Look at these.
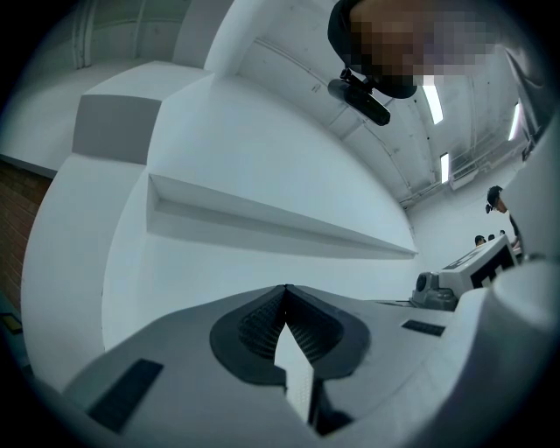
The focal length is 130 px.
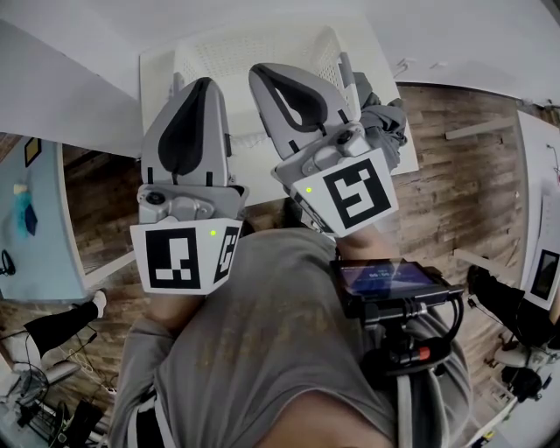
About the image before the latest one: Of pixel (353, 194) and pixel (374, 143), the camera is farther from pixel (374, 143).
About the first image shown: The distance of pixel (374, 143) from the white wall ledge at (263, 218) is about 2291 mm.
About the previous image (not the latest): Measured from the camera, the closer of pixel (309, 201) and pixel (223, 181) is pixel (223, 181).
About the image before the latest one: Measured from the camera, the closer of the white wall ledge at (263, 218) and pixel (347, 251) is the white wall ledge at (263, 218).
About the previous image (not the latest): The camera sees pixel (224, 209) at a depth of 517 mm.
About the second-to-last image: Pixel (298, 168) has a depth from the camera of 708 mm.
